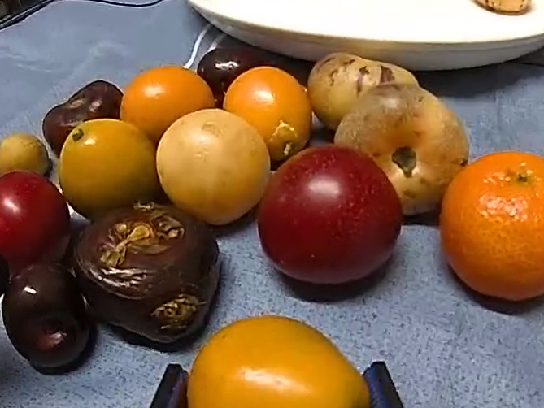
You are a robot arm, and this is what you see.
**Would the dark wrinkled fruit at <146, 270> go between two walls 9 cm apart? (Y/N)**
Y

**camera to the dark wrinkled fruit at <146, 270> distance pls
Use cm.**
The dark wrinkled fruit at <146, 270> sits about 13.4 cm away.

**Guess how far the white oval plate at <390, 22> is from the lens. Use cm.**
About 26.6 cm.

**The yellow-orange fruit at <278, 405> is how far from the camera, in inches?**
Close to 3.9 in.

